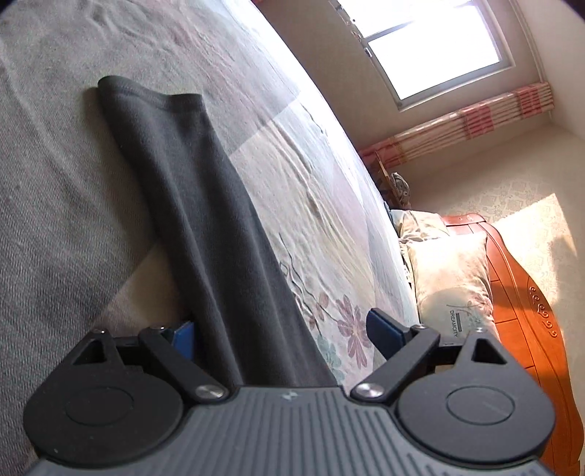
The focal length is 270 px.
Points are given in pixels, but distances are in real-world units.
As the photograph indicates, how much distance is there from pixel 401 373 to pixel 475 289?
3.592 ft

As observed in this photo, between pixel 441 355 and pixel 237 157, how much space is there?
22.8 cm

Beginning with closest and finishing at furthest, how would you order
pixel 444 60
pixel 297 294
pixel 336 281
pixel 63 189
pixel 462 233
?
pixel 63 189 → pixel 297 294 → pixel 336 281 → pixel 462 233 → pixel 444 60

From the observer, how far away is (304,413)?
0.050 metres

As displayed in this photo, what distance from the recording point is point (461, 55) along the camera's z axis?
5.373 ft

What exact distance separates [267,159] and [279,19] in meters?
2.162

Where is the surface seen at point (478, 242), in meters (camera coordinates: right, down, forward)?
(0.862, -0.028, 1.038)

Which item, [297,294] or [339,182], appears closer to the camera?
[297,294]

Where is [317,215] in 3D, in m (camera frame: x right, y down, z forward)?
(0.038, -0.046, 0.378)

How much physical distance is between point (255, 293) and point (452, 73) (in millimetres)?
2727

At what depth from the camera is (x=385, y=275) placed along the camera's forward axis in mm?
627

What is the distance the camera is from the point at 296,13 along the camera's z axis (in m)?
1.569

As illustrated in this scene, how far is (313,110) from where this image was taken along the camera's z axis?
2.245 feet

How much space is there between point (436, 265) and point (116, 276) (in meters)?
1.178

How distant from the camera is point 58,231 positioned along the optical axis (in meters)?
0.087

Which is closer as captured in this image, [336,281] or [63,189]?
[63,189]

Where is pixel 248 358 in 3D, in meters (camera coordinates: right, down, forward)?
(-0.024, 0.064, 0.149)

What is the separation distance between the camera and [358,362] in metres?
0.323

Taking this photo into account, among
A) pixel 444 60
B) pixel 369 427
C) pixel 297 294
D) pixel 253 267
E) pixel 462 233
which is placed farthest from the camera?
pixel 444 60

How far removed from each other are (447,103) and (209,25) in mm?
2387

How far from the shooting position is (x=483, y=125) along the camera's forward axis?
1791 mm

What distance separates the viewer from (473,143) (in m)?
1.991

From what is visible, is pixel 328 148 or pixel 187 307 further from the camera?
pixel 328 148
